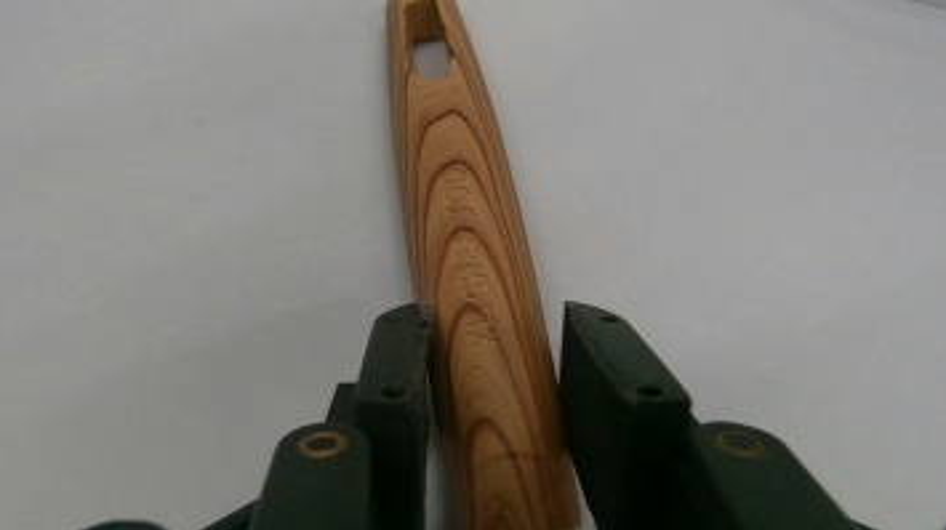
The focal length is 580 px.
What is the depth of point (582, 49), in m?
0.140
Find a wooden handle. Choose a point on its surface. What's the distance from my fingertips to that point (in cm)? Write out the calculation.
Where the fingertips would meet: at (484, 358), depth ≈ 11.4 cm
Wooden handle: at (470, 259), depth ≈ 9.4 cm
Forward = object depth - fingertip depth = 9.4 - 11.4 = -2.0 cm
Right of the fingertips ≈ -0.4 cm
Down from the fingertips ≈ -1.7 cm
Distance = √(forward² + right² + down²) = √((-2.0)² + (-0.4)² + (-1.7)²) = 2.7 cm
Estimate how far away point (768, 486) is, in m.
0.063
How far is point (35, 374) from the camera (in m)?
0.117
